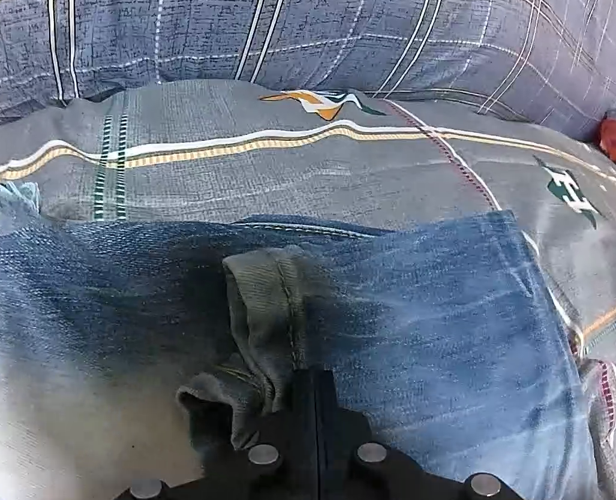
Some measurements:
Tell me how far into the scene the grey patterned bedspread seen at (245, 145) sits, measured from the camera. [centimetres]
~20.8cm
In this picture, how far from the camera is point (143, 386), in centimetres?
~9.9cm
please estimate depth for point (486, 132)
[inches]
~13.0in
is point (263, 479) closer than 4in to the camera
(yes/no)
Yes
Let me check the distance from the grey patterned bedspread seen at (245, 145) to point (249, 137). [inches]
~0.4in
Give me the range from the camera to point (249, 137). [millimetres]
~215mm
